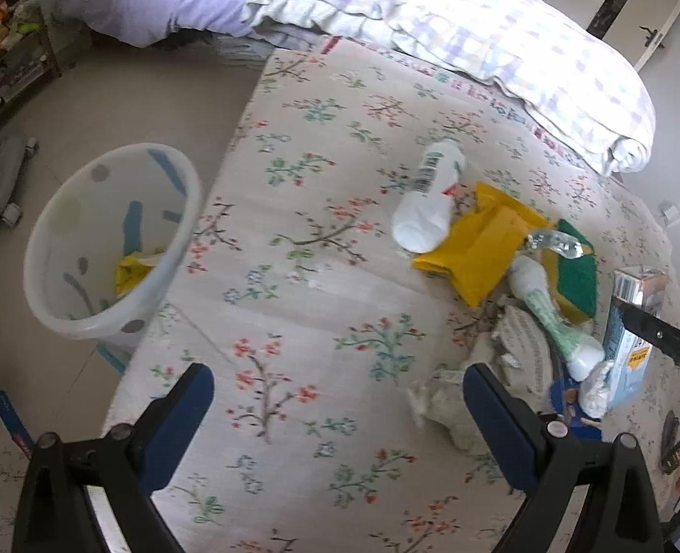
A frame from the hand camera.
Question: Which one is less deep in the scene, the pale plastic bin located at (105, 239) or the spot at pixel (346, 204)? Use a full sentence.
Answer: Of the spot at pixel (346, 204) and the pale plastic bin located at (105, 239), the one nearer the lens is the spot at pixel (346, 204).

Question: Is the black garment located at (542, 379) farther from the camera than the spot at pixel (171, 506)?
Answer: I'd need a view that shows the black garment, and this one doesn't.

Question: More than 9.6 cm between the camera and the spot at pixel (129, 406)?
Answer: yes

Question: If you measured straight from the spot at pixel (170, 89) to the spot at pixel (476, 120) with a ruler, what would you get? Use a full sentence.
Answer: In the real scene, the spot at pixel (170, 89) and the spot at pixel (476, 120) are separated by 85.8 cm, point to point.

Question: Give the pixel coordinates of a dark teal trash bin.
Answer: I can't spot any dark teal trash bin.

